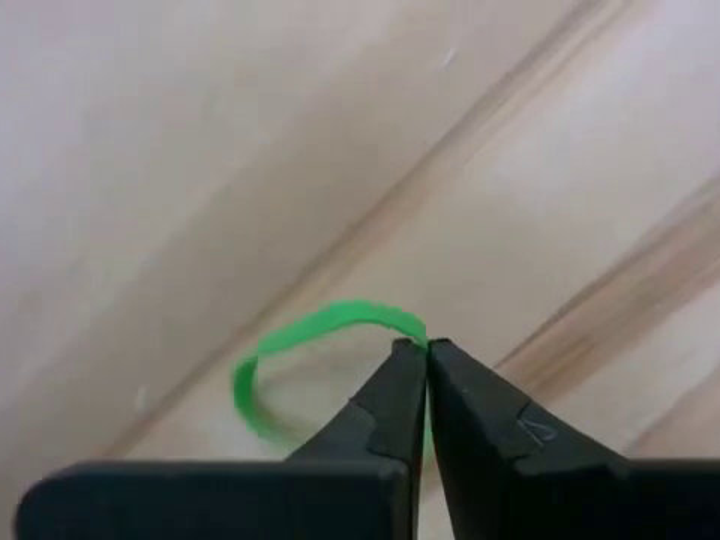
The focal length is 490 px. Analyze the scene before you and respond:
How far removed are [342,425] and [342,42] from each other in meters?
0.09

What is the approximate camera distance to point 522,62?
120 mm

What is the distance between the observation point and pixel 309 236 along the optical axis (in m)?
0.13

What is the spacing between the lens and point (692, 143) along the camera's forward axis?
0.12 meters

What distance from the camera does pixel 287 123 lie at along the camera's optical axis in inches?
4.88

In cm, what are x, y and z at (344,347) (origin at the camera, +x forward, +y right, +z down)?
(13.2, -0.4, 2.1)

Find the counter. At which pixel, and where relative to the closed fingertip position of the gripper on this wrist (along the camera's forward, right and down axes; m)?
(618, 180), offset (0.015, 0.052, -0.043)

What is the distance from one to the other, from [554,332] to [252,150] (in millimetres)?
93

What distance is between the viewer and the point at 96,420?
0.14 metres

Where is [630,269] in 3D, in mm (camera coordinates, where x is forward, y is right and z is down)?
(127, 73, 0)

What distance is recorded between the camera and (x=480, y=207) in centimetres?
12.6

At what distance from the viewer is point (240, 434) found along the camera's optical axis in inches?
5.39

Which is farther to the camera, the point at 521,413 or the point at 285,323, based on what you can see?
the point at 285,323

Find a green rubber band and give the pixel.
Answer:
(291, 353)

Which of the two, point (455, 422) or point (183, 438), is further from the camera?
point (183, 438)

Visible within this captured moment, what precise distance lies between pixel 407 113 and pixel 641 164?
0.205ft

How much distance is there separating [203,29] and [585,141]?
10.0cm

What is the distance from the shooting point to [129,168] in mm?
127
